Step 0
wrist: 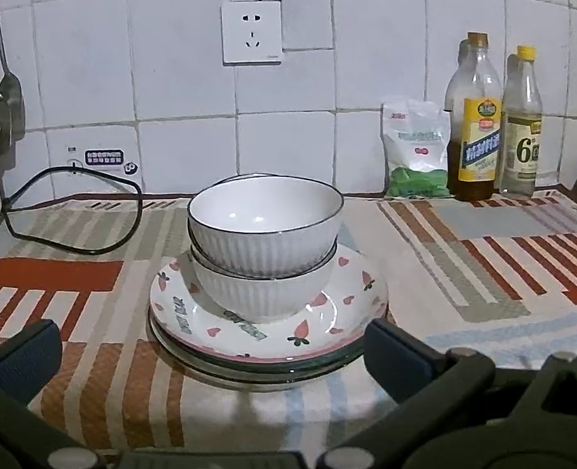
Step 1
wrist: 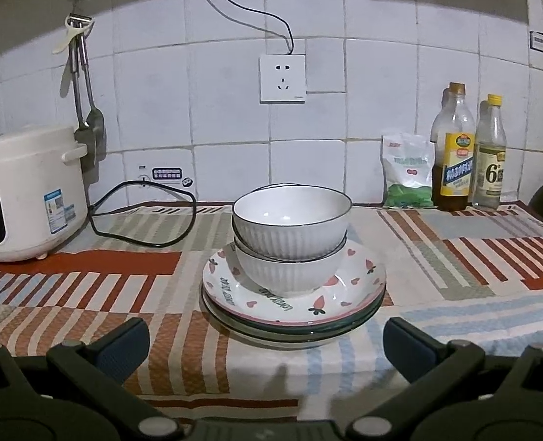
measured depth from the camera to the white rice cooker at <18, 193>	45.9 cm
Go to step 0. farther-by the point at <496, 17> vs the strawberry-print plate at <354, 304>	26.5 cm
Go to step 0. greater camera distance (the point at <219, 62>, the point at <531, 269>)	The point at <219, 62>
